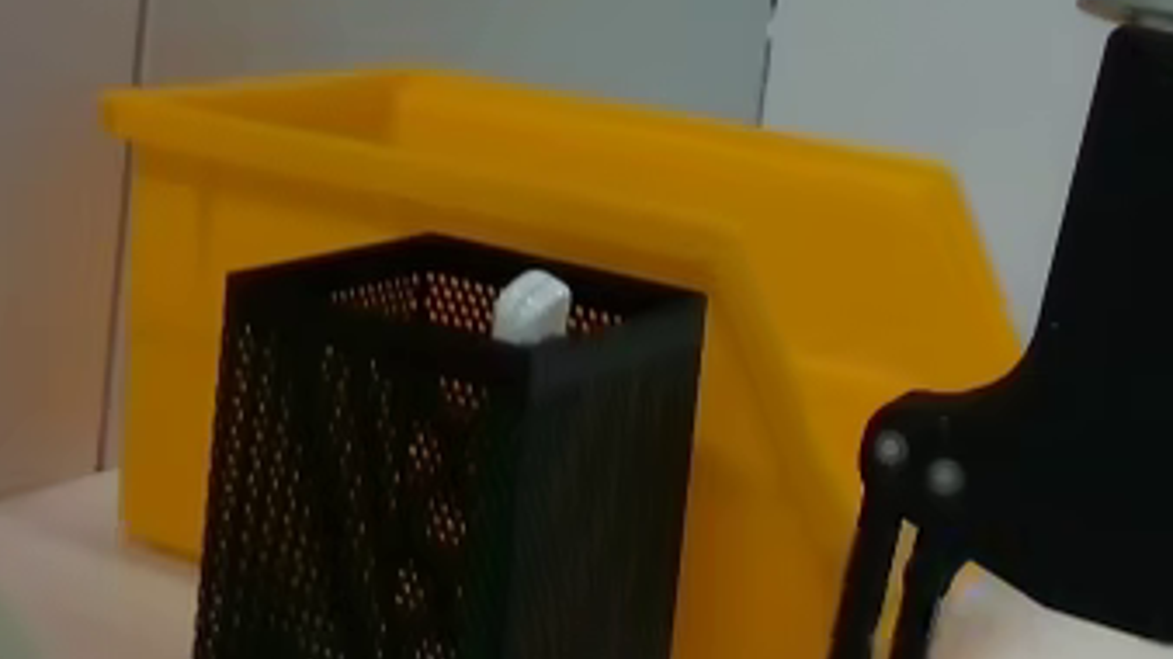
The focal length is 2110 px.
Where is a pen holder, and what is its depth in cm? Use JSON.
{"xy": [439, 580], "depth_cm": 38.7}
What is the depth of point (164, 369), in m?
0.549
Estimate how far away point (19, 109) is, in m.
0.574
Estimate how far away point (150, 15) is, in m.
0.610
